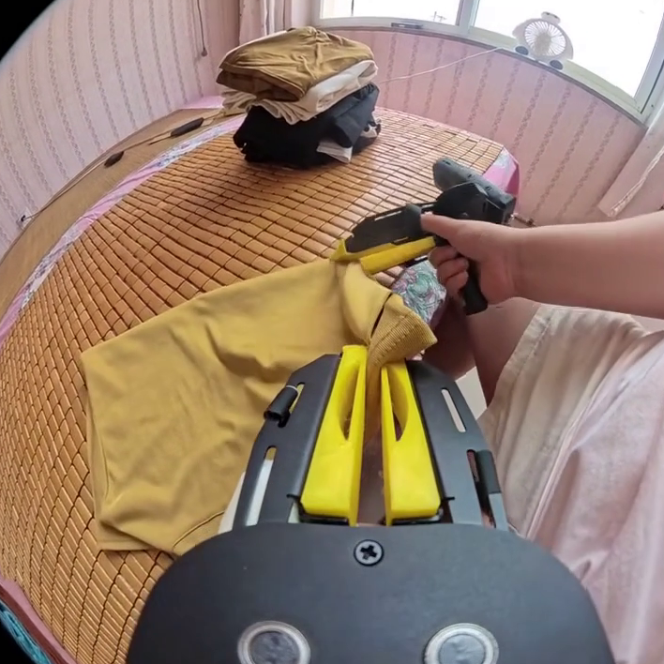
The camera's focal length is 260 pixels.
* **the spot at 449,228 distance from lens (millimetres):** 221
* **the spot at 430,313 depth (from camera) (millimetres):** 378
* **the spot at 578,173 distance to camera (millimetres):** 798
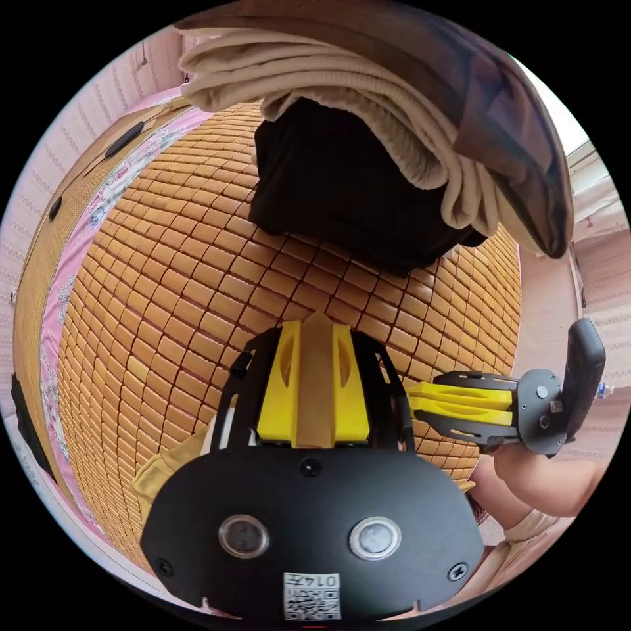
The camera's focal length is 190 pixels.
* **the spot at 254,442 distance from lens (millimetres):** 57
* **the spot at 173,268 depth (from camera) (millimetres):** 204
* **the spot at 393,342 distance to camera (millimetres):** 237
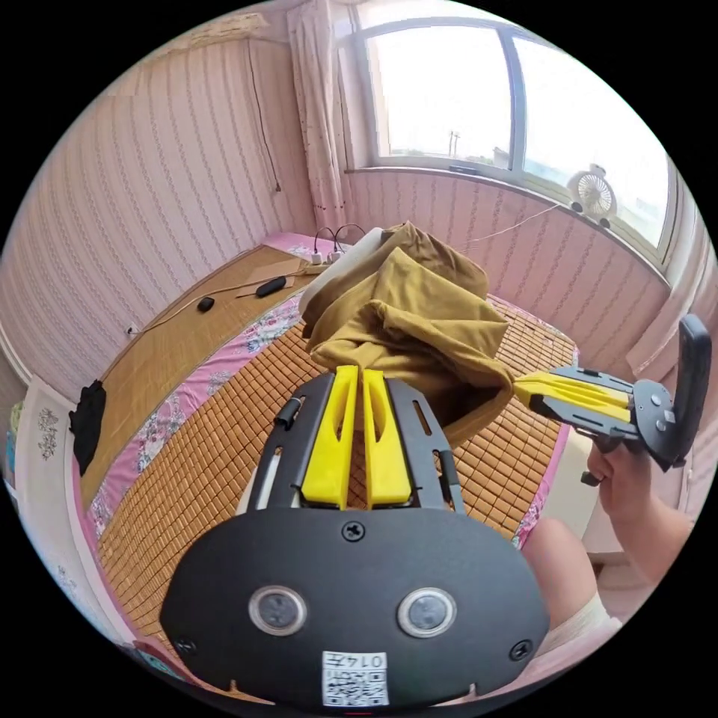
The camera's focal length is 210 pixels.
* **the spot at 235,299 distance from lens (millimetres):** 909
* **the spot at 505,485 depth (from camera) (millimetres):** 346
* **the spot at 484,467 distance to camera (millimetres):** 379
